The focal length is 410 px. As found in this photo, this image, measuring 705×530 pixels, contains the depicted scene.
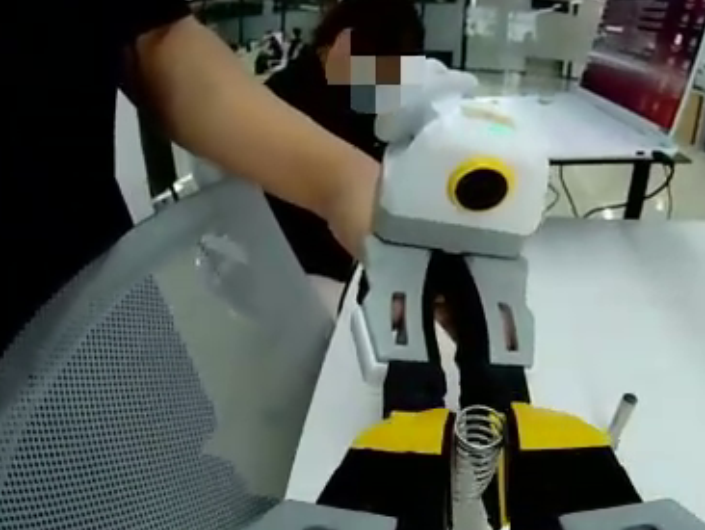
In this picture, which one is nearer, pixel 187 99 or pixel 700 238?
pixel 187 99

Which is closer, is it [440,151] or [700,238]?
[440,151]

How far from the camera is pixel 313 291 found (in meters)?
0.410

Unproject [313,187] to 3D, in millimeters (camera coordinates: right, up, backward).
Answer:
(-28, 52, -279)

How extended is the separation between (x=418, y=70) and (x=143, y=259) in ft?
0.712

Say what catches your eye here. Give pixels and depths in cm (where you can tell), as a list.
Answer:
- spring (478, 444): 10.9 cm
- mesh chair (124, 394)

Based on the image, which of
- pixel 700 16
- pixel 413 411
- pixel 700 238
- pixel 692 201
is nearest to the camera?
pixel 413 411

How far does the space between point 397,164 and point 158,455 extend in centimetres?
22.6

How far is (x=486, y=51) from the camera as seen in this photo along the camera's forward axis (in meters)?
4.860

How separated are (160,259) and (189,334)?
0.182ft

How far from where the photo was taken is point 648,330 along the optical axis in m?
0.339

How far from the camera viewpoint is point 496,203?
0.167 metres

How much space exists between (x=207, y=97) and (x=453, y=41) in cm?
573.1

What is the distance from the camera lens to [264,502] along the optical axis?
0.872 ft

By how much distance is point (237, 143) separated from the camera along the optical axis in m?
0.289

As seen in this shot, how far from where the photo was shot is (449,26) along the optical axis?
16.021ft

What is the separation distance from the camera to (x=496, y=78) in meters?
4.828

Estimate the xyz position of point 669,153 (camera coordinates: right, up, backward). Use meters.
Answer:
(0.384, 0.136, -0.377)
